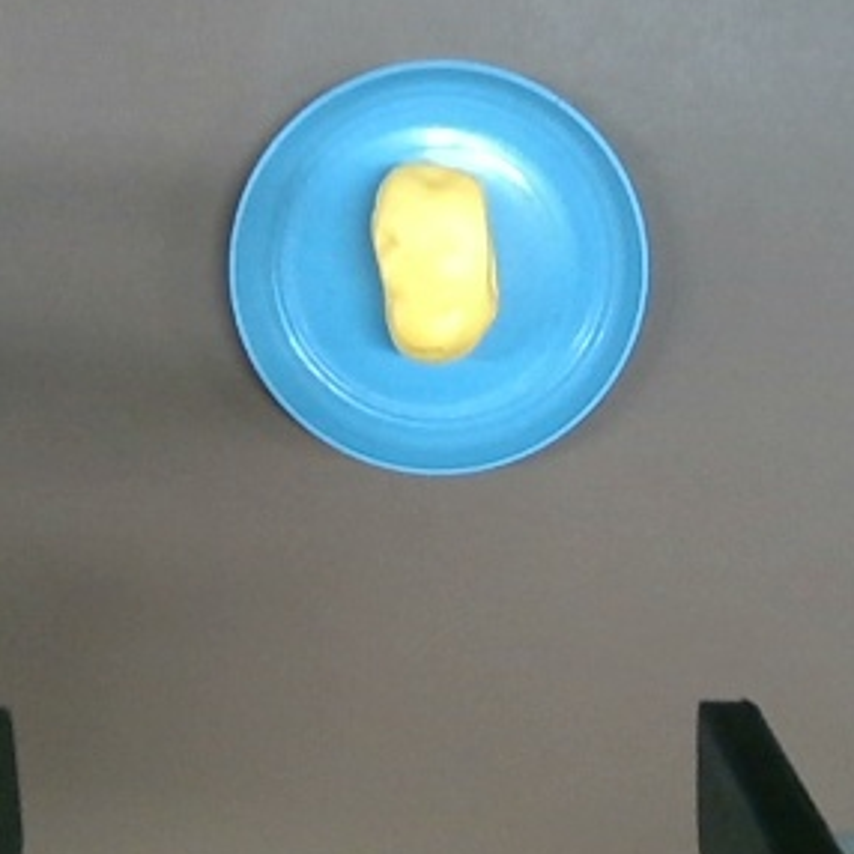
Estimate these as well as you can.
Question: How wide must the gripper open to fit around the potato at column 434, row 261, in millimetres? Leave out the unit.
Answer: 53

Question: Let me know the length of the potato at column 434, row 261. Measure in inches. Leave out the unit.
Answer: 3.6

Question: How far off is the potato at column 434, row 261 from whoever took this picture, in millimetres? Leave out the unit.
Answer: 516

